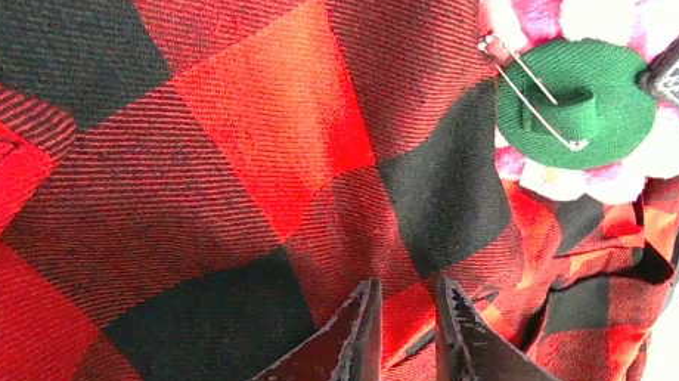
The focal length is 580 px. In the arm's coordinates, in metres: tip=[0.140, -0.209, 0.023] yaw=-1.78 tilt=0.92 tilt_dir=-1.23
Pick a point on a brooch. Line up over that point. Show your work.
Brooch: pixel (577, 102)
Where the gripper would land: (400, 285)
Gap right in the picture ≈ 0.035 m
Gap up in the picture ≈ 0.046 m
Picture right, in the arm's axes = (cos(yaw), sin(yaw)) = (cos(-1.78), sin(-1.78)) = (-0.208, -0.978)
Picture up, in the arm's axes = (-sin(yaw), cos(yaw)) = (0.978, -0.208)
Move = gap right × picture right + gap up × picture up = 0.035 × (-0.208, -0.978) + 0.046 × (0.978, -0.208) = (0.038, -0.044) m
New position = tip + move = (0.140, -0.209) + (0.038, -0.044) = (0.178, -0.253) m
Length of the move = √(0.038² + (-0.044)²) = 0.058 m
Already lined up (within 0.02 m)? 0.058 ≥ 0.02, so no
